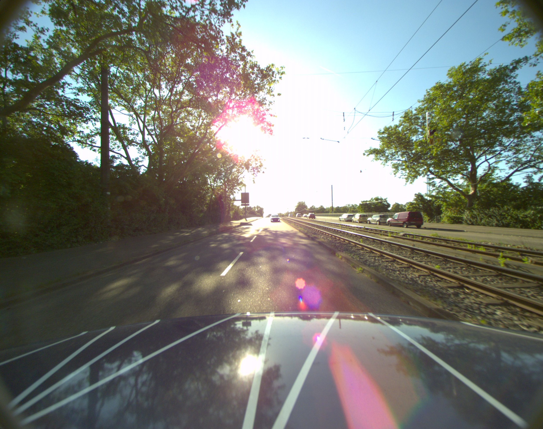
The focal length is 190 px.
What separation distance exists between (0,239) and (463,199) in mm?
35972

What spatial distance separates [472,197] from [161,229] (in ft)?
103

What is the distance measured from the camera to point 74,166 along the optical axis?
8364 millimetres

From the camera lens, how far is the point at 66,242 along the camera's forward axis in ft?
28.3

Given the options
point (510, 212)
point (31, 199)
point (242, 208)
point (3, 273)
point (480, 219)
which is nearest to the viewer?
point (3, 273)

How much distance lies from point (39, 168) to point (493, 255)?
56.3 feet

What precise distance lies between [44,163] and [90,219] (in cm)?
300

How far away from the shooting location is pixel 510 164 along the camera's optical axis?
19.8 metres

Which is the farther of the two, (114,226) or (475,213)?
(475,213)

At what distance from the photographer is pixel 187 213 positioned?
21.0 m

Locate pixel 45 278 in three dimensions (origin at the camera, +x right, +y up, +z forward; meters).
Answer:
(-6.10, -1.66, 5.13)

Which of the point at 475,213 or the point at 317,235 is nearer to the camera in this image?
the point at 317,235

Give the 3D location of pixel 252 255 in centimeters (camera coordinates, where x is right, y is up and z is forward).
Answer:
(-85, -159, 790)

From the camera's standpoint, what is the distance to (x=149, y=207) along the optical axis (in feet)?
48.6

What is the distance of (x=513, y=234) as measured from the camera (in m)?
13.3

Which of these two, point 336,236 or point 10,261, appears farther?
point 336,236

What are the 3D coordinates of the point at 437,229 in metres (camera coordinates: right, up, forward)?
(16.17, -1.30, 18.69)

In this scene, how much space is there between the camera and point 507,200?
17374 mm

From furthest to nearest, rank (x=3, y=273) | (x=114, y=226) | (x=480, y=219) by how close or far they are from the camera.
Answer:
(x=480, y=219), (x=114, y=226), (x=3, y=273)

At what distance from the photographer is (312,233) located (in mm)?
14642

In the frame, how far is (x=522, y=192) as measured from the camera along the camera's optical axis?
54.3ft

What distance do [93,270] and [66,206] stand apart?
15.1 ft

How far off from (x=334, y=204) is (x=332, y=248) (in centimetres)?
6210
